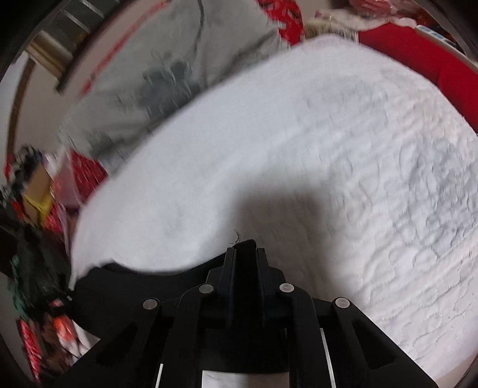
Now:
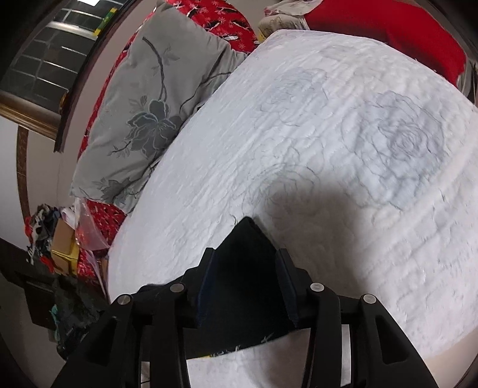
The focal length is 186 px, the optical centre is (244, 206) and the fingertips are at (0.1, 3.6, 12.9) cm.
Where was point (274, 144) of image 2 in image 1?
[322, 145]
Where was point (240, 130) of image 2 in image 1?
[278, 118]
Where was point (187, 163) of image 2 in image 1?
[197, 138]
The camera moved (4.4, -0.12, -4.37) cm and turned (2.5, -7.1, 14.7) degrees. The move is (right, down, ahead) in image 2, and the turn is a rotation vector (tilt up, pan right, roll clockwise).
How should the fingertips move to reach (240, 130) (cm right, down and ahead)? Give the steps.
Match in image 1: (278, 118)
Lens distortion: small
Without the rotation = (278, 118) rotated by (-2.5, 7.1, -14.7) degrees = (278, 117)
Disparity in x = 278 - 240 = 38 px
Pixels from centre = 278 - 244 = 34 px
Depth = (focal length * move right - pixels from centre * move ahead) / disparity = (186 * 4.4 - 34 * (-4.37)) / 38 = (818.4 - (-148.58)) / 38 = 966.98 / 38 = 25.4 cm
Right of the camera: about -0.5 cm
Down from the camera: about -11.0 cm
Offset = (right, down, depth) - fingertips = (-0.5, -11.0, 25.4) - (0.1, 3.6, 12.9) = (-0.6, -14.6, 12.5) cm
Between the fingers? no
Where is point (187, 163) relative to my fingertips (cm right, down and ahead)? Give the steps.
Match in image 1: (197, 138)
Lens distortion: small
Without the rotation = (197, 138) rotated by (-2.5, 7.1, -14.7) degrees = (207, 159)
Disparity in x = 207 - 187 = 20 px
Pixels from centre = 207 - 244 = -37 px
Depth = (focal length * move right - pixels from centre * move ahead) / disparity = (186 * 4.4 - (-37) * (-4.37)) / 20 = (818.4 - 161.69) / 20 = 656.71 / 20 = 32.8 cm
Right of the camera: about -10.5 cm
Down from the camera: about -7.9 cm
Offset = (right, down, depth) - fingertips = (-10.5, -7.9, 32.8) - (0.1, 3.6, 12.9) = (-10.6, -11.5, 19.9) cm
Between the fingers? no
